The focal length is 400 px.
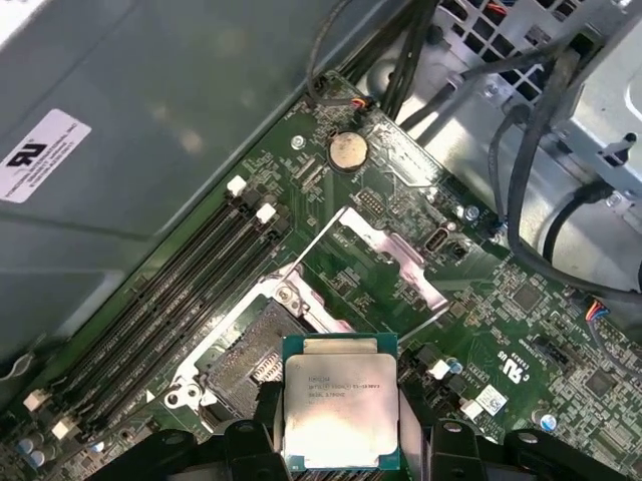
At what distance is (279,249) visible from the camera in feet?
0.702

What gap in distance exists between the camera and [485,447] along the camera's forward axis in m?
0.110

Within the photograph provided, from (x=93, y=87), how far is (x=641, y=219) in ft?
0.899

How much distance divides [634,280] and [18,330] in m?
0.314

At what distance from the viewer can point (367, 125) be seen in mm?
217

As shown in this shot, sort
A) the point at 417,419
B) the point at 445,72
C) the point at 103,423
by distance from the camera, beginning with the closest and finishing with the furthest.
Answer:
the point at 417,419, the point at 103,423, the point at 445,72

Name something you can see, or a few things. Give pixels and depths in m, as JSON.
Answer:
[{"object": "cpu cover", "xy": [386, 238], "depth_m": 0.213}]

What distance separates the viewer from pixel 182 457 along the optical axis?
0.100 metres

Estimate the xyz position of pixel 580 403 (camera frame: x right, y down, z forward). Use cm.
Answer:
(13.8, 8.3, 20.7)

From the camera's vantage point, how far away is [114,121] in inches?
4.73

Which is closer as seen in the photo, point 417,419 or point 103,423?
point 417,419

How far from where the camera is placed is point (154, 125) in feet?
0.453

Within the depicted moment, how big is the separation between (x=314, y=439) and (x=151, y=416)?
0.107 metres

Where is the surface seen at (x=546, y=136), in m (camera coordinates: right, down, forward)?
(0.131, -0.063, 0.228)

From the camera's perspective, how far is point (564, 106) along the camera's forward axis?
0.140m

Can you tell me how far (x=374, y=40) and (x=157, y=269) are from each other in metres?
0.181

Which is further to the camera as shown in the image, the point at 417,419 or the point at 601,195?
the point at 601,195

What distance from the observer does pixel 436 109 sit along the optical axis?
23.2cm
